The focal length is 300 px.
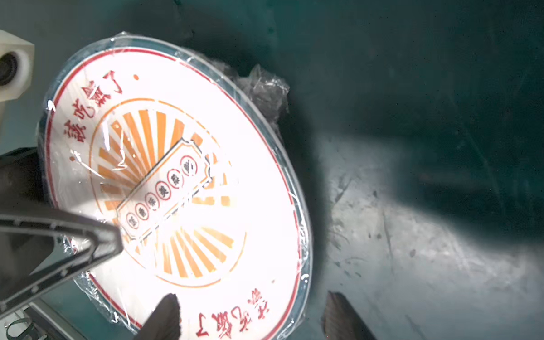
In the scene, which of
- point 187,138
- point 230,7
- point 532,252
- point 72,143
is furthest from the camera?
point 72,143

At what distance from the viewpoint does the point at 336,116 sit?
0.410 feet

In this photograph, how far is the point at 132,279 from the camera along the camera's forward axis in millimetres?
204

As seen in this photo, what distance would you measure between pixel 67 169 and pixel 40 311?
1.053 ft

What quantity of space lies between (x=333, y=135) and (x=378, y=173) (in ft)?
0.07

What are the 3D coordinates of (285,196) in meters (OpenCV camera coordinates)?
(0.005, 0.010, 0.132)

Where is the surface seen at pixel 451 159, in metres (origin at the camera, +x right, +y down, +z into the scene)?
(0.060, -0.004, 0.111)

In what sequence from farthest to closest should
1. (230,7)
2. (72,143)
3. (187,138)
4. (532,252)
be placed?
(72,143), (187,138), (230,7), (532,252)

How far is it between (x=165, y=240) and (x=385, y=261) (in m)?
0.12

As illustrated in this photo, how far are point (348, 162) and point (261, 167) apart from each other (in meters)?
0.04

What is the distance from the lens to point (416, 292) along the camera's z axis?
5.23 inches

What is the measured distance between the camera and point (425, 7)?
0.327 feet

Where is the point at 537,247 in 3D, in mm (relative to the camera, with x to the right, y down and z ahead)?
(83, 22, 108)

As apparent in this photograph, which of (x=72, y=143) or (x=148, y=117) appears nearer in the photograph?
(x=148, y=117)

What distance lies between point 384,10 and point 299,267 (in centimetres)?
10.1

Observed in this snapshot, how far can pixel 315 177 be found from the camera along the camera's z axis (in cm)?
13.9

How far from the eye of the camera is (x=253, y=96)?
0.14 m

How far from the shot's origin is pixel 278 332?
15.7cm

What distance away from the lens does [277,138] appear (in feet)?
0.42

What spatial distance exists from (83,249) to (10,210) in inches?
1.61

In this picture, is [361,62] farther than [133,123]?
No

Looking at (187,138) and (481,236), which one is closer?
(481,236)

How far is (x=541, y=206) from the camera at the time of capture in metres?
0.10
